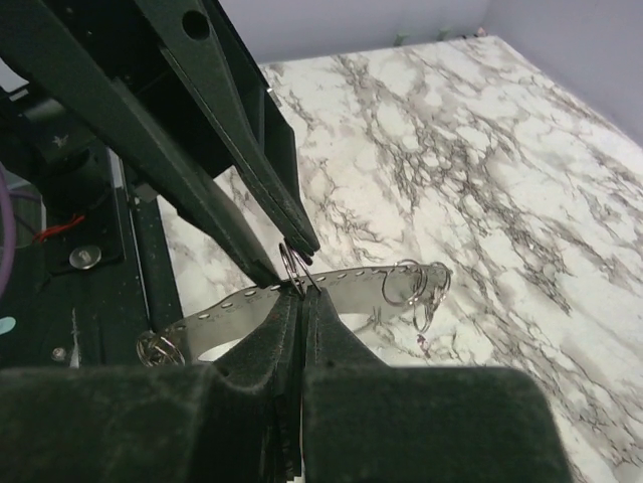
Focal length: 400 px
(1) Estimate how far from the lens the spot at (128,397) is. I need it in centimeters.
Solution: That's 3.1 cm.
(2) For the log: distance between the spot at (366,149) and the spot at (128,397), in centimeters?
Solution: ~53.9 cm
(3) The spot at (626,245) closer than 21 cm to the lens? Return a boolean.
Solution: false
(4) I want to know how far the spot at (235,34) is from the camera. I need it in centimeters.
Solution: Roughly 16.5 cm from the viewpoint.
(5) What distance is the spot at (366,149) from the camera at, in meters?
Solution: Depth: 0.546 m.
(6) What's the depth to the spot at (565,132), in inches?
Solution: Depth: 24.2 in.
